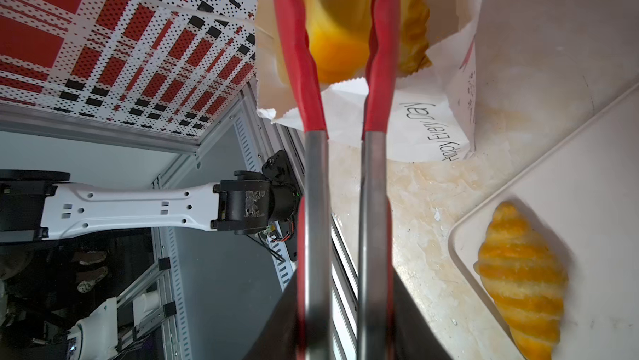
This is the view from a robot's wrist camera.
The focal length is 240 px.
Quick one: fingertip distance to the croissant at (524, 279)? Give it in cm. 24.6 cm
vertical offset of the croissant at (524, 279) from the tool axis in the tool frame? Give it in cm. down by 13.0 cm
